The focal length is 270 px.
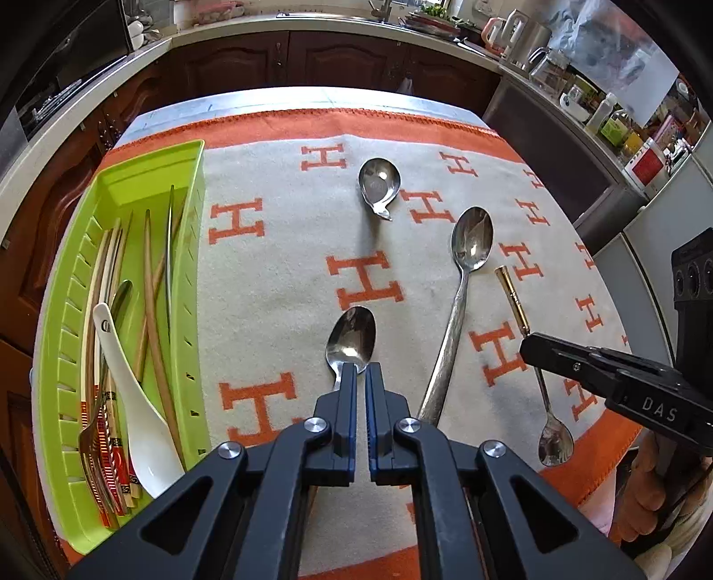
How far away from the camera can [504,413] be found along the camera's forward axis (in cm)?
16.9

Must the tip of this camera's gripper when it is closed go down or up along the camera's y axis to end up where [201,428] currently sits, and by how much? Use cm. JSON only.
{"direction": "down", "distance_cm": 3.3}

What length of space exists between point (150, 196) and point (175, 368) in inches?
7.79

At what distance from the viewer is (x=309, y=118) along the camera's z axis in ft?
0.962

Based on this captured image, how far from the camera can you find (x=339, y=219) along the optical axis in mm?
220

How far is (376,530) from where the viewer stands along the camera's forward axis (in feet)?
0.400

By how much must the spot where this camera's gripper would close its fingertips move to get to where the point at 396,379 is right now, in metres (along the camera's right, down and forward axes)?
(0.027, 0.013, 0.039)

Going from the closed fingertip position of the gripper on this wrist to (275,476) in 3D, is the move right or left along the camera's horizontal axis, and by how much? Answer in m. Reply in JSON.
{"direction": "left", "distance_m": 0.019}

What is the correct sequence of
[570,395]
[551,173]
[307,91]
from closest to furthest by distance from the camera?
[570,395], [307,91], [551,173]

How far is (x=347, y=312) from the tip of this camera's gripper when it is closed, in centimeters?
5.5

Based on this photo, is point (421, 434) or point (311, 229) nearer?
point (421, 434)

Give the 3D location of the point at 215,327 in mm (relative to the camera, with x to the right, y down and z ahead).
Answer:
(-91, 16, 162)

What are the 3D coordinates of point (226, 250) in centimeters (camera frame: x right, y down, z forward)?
(-9.6, -4.0, 18.8)

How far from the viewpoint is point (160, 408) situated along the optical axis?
12.9 centimetres

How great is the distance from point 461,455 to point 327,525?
10.9 cm

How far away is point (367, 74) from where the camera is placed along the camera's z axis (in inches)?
25.52

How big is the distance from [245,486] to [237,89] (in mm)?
935

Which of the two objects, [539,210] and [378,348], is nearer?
[378,348]

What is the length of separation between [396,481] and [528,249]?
285 mm

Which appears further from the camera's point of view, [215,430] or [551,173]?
[551,173]

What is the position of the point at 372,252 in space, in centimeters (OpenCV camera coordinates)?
(1.4, -3.9, 21.0)

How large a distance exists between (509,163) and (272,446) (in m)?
0.475

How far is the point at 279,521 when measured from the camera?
0.042 m

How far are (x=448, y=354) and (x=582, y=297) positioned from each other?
0.222m

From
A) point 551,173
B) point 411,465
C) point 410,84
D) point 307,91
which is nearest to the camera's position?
point 411,465

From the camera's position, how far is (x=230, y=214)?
0.203 metres

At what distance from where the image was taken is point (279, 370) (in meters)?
0.159
